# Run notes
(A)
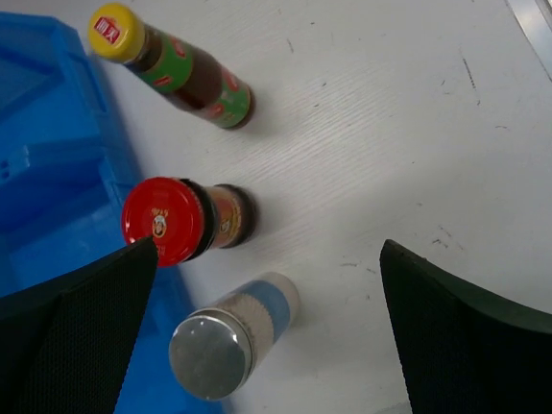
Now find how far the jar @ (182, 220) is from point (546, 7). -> approximately 36.0cm
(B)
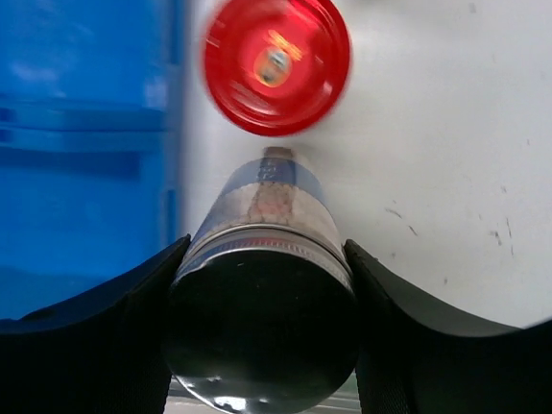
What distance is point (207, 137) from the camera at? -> approximately 30.3cm
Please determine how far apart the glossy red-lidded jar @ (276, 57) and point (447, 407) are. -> approximately 14.0cm
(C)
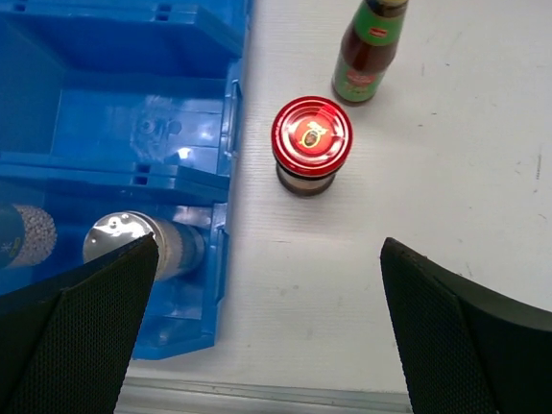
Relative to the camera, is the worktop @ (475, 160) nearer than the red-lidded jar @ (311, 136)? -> no
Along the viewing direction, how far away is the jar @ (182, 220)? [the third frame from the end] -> approximately 26.7cm
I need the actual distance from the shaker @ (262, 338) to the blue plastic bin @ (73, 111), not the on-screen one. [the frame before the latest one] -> approximately 16.7cm
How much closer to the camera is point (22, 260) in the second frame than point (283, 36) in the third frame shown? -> 11.4cm
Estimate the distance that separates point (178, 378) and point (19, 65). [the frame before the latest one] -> approximately 30.4cm
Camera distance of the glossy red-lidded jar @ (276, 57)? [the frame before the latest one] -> approximately 15.8cm
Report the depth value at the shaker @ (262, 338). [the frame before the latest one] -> approximately 10.2cm
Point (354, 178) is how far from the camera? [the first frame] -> approximately 36.5cm
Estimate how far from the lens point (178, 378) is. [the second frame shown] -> approximately 10.8cm
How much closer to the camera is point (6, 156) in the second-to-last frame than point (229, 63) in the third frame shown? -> 7.5cm
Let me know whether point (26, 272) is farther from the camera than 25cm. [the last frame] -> yes
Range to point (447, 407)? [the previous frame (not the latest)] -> approximately 6.1cm
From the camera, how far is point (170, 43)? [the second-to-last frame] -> approximately 24.8cm
